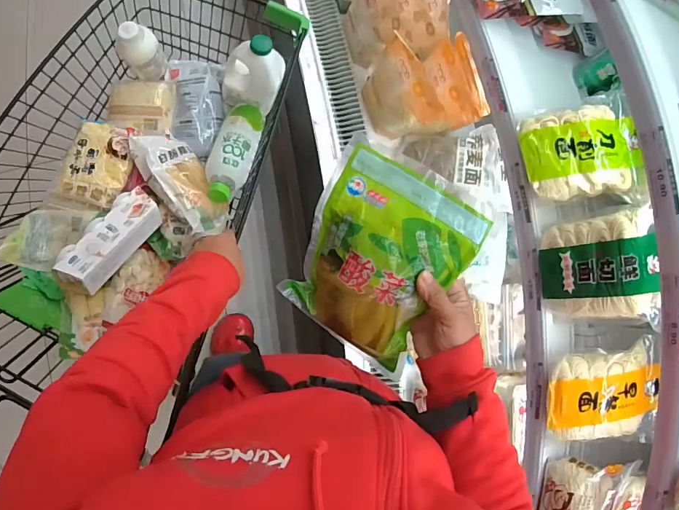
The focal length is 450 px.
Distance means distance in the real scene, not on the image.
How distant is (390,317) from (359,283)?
0.182ft

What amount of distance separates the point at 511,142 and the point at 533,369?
37.4cm

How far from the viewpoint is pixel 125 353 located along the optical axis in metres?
0.388

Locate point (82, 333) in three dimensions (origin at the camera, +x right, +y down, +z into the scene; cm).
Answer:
(-39.9, 12.3, 61.7)

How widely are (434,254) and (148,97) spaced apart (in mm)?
686

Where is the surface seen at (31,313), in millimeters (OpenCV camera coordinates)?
(-485, 91, 592)

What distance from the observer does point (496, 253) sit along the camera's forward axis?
36.49 inches

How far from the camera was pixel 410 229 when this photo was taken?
0.447m

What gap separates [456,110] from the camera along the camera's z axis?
865 mm

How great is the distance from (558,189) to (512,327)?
0.361 metres

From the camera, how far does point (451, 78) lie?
0.866 m

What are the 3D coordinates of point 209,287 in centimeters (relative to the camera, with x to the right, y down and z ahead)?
(-14.9, 3.7, 50.1)

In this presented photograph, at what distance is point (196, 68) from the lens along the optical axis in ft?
2.805

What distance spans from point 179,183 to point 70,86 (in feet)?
0.911

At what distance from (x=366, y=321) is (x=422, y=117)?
1.779 ft

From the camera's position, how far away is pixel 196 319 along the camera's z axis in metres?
0.478

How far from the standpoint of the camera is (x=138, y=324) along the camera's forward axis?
42.2cm

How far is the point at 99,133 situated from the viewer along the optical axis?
752mm
